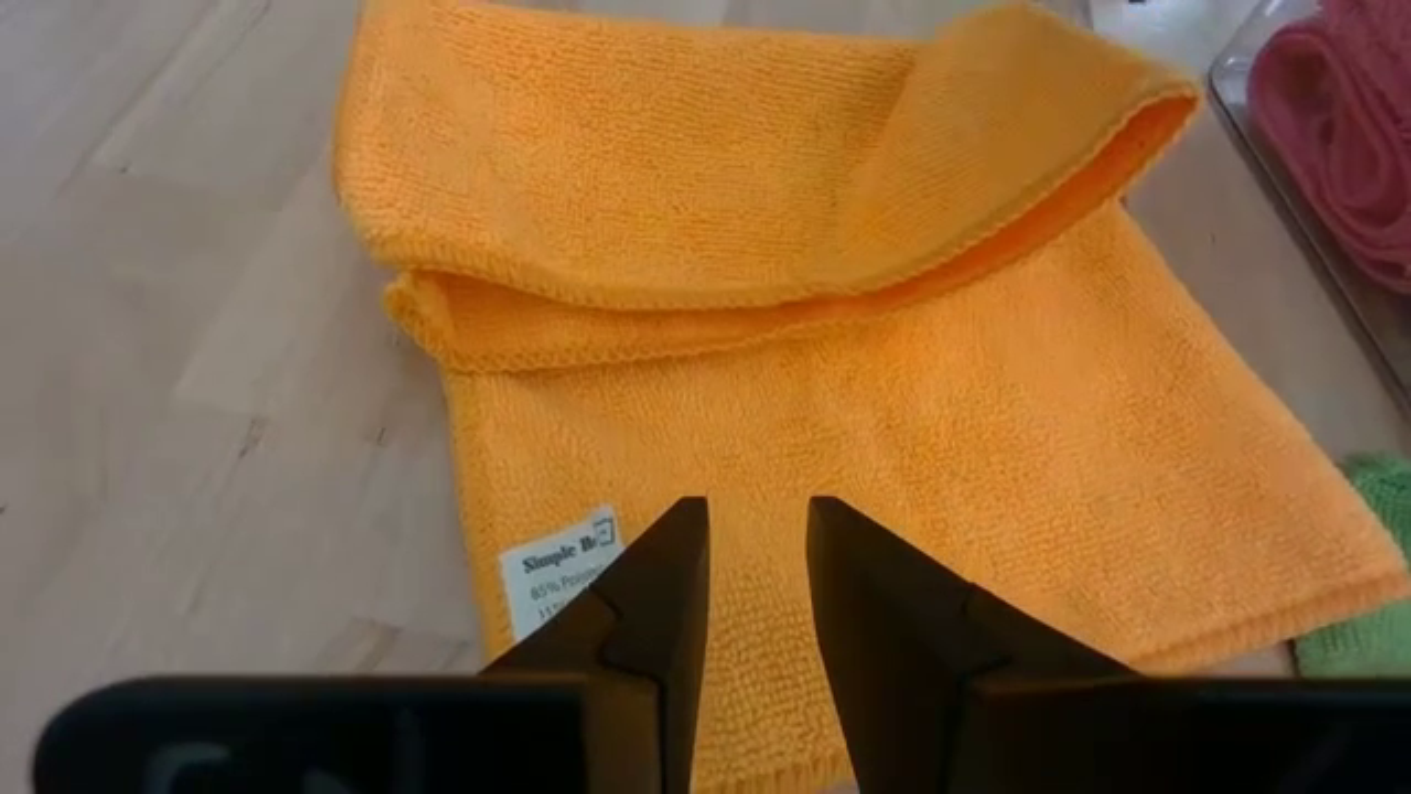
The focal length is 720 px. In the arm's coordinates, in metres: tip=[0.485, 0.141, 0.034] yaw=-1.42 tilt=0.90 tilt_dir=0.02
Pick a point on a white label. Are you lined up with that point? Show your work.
White label: pixel (552, 565)
Spot straight below the gripper: (725, 586)
Offset right in the image ≈ -0.033 m
Offset up in the image ≈ 0.002 m
Image right, in the arm's axes = (cos(yaw), sin(yaw)) = (cos(-1.42), sin(-1.42)) = (0.150, -0.989)
Image up, in the arm's axes = (-sin(yaw), cos(yaw)) = (0.989, 0.150)
Move = offset right × image right + offset up × image up = -0.033 × (0.150, -0.989) + 0.002 × (0.989, 0.150) = (-0.003, 0.033) m
New position = tip + move = (0.485, 0.141) + (-0.003, 0.033) = (0.482, 0.174) m
Length of the move = √((-0.003)² + 0.033²) = 0.033 m
Lined up (within 0.02 m)? 0.033 ≥ 0.02, so no
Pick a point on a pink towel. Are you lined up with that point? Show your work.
Pink towel: pixel (1330, 78)
Spot straight below the gripper: (725, 586)
Offset right in the image ≈ 0.182 m
Offset up in the image ≈ 0.154 m
Image right, in the arm's axes = (cos(yaw), sin(yaw)) = (cos(-1.42), sin(-1.42)) = (0.150, -0.989)
Image up, in the arm's axes = (-sin(yaw), cos(yaw)) = (0.989, 0.150)
Move = offset right × image right + offset up × image up = 0.182 × (0.150, -0.989) + 0.154 × (0.989, 0.150) = (0.180, -0.157) m
New position = tip + move = (0.485, 0.141) + (0.180, -0.157) = (0.665, -0.016) m
Length of the move = √(0.180² + (-0.157)²) = 0.239 m
Lined up (within 0.02 m)? 0.239 ≥ 0.02, so no
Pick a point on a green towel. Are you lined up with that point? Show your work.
Green towel: pixel (1359, 647)
Spot straight below the gripper: (725, 586)
Offset right in the image ≈ 0.142 m
Offset up in the image ≈ -0.006 m
Image right, in the arm's axes = (cos(yaw), sin(yaw)) = (cos(-1.42), sin(-1.42)) = (0.150, -0.989)
Image up, in the arm's axes = (-sin(yaw), cos(yaw)) = (0.989, 0.150)
Move = offset right × image right + offset up × image up = 0.142 × (0.150, -0.989) + (-0.006) × (0.989, 0.150) = (0.015, -0.141) m
New position = tip + move = (0.485, 0.141) + (0.015, -0.141) = (0.500, 0.000) m
Length of the move = √(0.015² + (-0.141)²) = 0.142 m
Lined up (within 0.02 m)? 0.142 ≥ 0.02, so no
